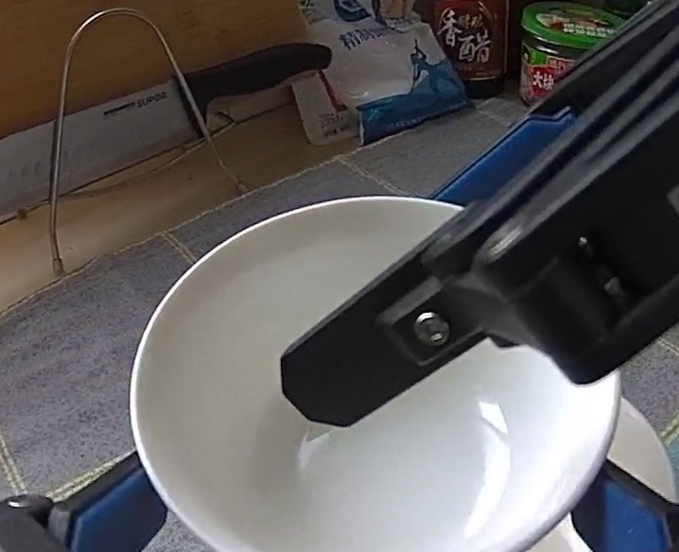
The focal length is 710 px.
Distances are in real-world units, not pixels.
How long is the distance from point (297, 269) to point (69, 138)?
0.293 meters

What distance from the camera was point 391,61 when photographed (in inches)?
21.44

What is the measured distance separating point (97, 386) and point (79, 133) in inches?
6.68

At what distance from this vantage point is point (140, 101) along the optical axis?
1.443 ft

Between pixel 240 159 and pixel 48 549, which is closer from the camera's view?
pixel 48 549

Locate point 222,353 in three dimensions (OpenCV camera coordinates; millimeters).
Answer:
(-28, 19, 169)

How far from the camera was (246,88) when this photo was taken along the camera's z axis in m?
0.485

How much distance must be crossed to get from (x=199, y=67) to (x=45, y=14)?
0.387 feet

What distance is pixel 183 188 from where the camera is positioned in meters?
0.505

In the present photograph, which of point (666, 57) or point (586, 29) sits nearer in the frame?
point (666, 57)

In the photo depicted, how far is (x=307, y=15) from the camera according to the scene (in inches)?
21.05

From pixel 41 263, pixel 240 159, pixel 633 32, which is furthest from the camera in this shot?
pixel 240 159

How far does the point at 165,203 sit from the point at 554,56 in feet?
1.088

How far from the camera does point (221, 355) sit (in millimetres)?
169

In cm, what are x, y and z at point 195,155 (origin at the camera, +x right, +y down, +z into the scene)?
(-11.5, -9.6, 54.7)

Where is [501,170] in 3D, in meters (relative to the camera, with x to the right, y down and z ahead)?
(0.042, -0.028, 0.179)

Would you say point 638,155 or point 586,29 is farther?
point 586,29

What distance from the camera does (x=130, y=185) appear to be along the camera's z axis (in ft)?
1.678

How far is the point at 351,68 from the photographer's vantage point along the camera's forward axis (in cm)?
54.1

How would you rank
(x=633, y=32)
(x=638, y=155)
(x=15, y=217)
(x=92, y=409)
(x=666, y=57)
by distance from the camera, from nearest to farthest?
(x=638, y=155)
(x=666, y=57)
(x=633, y=32)
(x=92, y=409)
(x=15, y=217)

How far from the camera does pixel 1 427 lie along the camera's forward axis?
1.050 ft

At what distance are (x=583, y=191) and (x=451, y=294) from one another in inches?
1.04

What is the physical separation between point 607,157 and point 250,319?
0.121m
